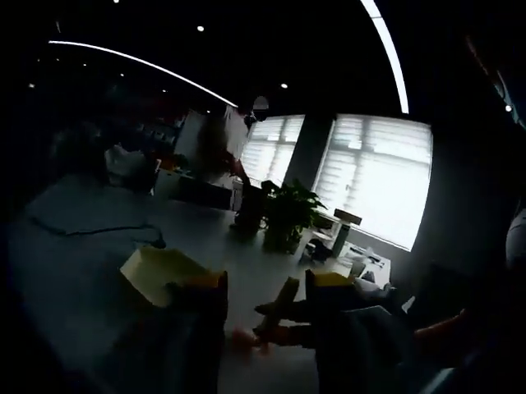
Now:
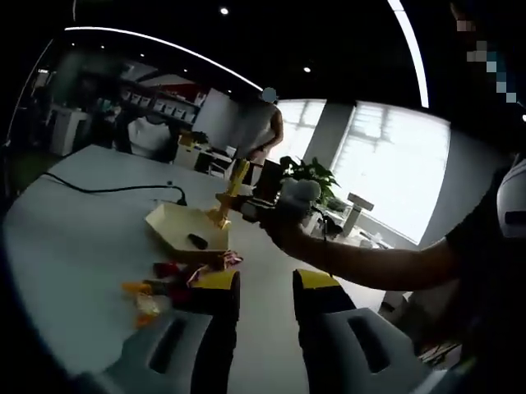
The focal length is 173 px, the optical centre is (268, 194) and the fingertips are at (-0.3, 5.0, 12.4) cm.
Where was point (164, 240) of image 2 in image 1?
[140, 294]
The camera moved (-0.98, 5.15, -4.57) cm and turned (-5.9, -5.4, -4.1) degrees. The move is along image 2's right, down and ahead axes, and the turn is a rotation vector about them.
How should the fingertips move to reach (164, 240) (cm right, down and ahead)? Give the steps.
In image 1: (140, 294)
Lens distortion: too large to triangulate
Depth by eye ≈ 27.2 cm
Right of the camera ≈ -19.3 cm
Down from the camera ≈ 8.6 cm
From the fingertips = (right, down, depth) - fingertips = (-19.3, 8.6, 27.2) - (-0.3, 5.0, 12.4) = (-19.0, 3.6, 14.8) cm
If I closed now, would that point be between the fingertips? no
